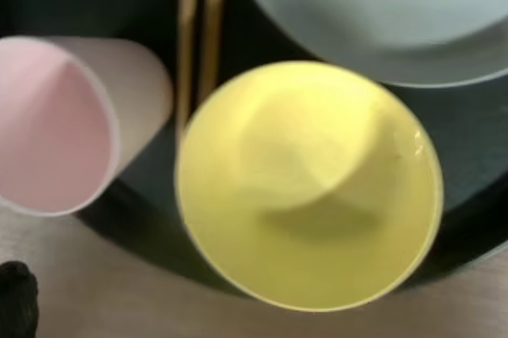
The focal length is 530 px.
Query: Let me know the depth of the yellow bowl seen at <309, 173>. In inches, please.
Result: 11.1 in.
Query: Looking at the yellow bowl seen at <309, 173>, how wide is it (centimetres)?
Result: 11.9 cm.
